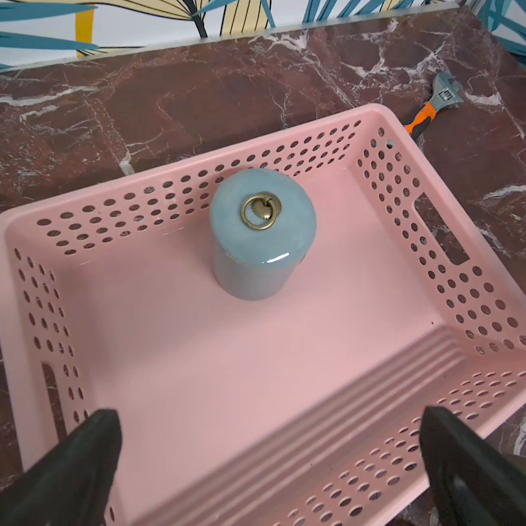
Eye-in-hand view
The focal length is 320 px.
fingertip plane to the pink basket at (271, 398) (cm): 12.0
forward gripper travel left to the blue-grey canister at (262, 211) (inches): 5.7
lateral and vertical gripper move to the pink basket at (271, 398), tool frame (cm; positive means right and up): 0.2, -14.3
